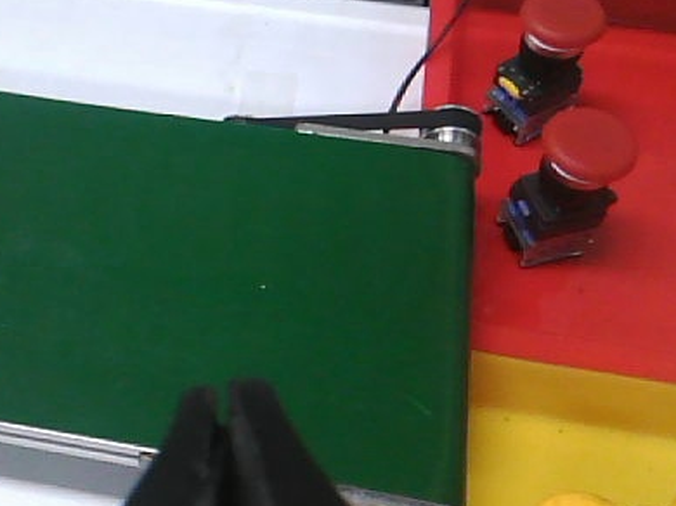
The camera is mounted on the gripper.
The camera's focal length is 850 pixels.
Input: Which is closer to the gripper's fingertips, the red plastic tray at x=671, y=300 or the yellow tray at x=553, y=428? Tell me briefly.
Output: the yellow tray
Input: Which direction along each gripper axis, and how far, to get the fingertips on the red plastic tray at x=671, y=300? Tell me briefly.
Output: Go 20.5 centimetres right, 10.4 centimetres down and 26.4 centimetres forward.
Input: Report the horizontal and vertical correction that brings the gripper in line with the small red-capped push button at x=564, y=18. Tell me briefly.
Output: Go 15.5 centimetres right and 1.9 centimetres up.
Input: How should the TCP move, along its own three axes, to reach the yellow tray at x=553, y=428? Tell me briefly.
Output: Move 13.8 centimetres right, 14.1 centimetres down and 21.5 centimetres forward.
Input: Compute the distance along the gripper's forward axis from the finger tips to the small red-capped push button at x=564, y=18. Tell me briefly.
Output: 30.8 centimetres.
